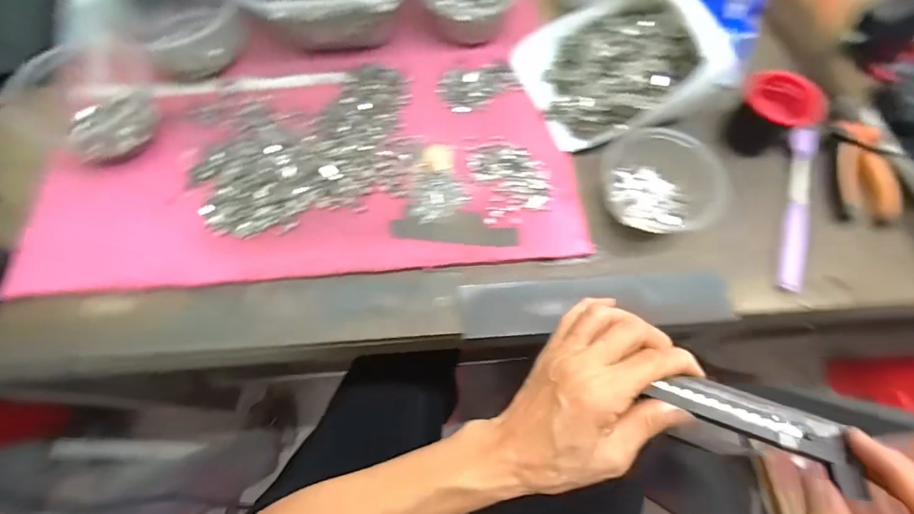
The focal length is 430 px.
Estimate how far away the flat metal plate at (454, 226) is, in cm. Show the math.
Edges: (390, 222), (517, 232)
Physical size ≈ 12.3 cm
Size in pixels = √((517 − 390)² + (232 − 222)²) = 127 px
Distance from the camera = focal length × physical size ÷ size in pixels = 430 × 12.3 ÷ 127 = 41.6 cm
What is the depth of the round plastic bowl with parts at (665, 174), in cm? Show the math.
Edges: (601, 181), (729, 181)
Physical size ≈ 12.2 cm
Size in pixels = 729 − 601 = 128 px
Distance from the camera = focal length × physical size ÷ size in pixels = 430 × 12.2 ÷ 128 = 41.0 cm
